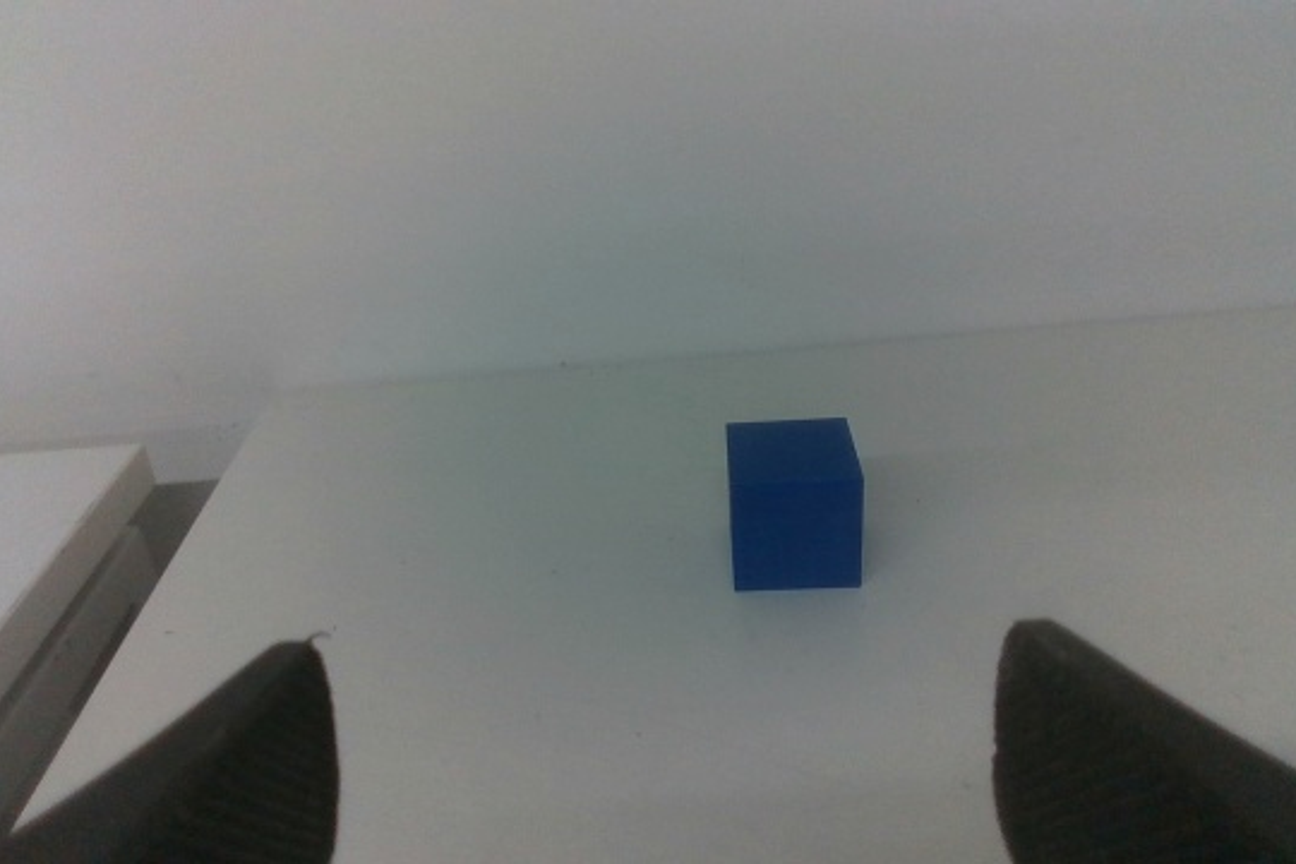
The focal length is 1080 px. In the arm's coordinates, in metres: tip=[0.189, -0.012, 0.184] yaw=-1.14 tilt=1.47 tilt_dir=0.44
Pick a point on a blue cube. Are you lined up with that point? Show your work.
Blue cube: at (795, 507)
Where the gripper would land if lowered straight down: below the picture
Offset right in the picture ≈ 0.050 m
Offset up in the picture ≈ 0.253 m
Picture right, in the arm's axes = (cos(yaw), sin(yaw)) = (cos(-1.14), sin(-1.14)) = (0.418, -0.909)
Picture up, in the arm's axes = (-sin(yaw), cos(yaw)) = (0.909, 0.418)
Move = offset right * picture right + offset up * picture up = 0.050 * (0.418, -0.909) + 0.253 * (0.909, 0.418) = (0.251, 0.060) m
Target = tip + move = (0.189, -0.012) + (0.251, 0.060) = (0.440, 0.048) m
Distance to move = sqrt(0.251^2 + 0.060^2) = 0.258 m
Lined up (within 0.02 m)? 0.258 >= 0.02, so no
